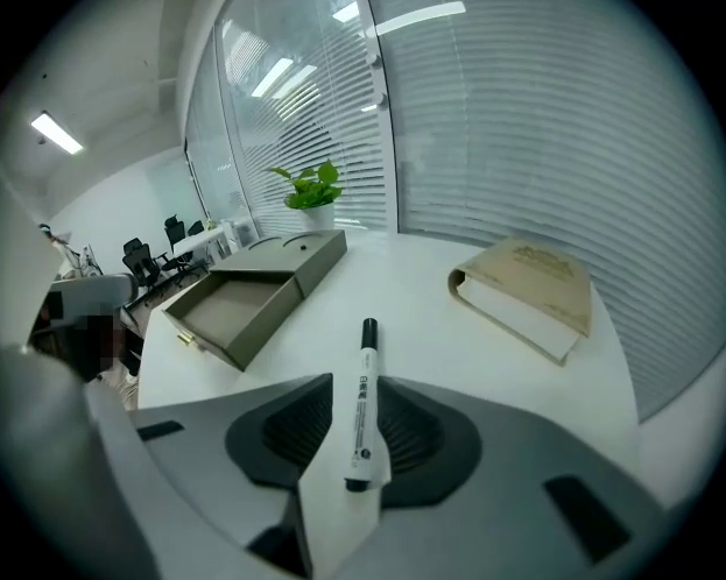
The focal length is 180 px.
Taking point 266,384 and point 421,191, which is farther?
point 421,191

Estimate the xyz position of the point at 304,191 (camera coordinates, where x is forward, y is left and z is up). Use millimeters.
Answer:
(413, 152, 260)

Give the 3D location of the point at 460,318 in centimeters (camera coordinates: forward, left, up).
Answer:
(18.8, -11.5, -3.3)

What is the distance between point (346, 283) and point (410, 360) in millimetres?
161

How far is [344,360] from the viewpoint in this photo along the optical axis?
162 mm

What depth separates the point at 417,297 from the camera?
229 millimetres

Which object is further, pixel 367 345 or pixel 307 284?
pixel 307 284

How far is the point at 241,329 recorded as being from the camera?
0.517 feet

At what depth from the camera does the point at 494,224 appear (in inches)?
12.25

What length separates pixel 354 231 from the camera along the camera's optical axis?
527 millimetres

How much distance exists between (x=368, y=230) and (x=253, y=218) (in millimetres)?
1006

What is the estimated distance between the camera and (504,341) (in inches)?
5.98

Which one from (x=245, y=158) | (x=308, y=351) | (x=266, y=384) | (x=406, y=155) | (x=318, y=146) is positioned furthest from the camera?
(x=245, y=158)

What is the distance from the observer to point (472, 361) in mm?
143

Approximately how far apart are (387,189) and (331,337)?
1.282 feet

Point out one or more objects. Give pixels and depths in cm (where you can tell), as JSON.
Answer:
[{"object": "tan book", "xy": [524, 288]}, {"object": "black-and-white marker", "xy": [361, 393], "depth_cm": 12.4}, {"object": "grey box", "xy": [245, 302], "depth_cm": 25.9}]

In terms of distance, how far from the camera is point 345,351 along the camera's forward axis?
0.171m

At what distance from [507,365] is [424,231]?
0.369 m
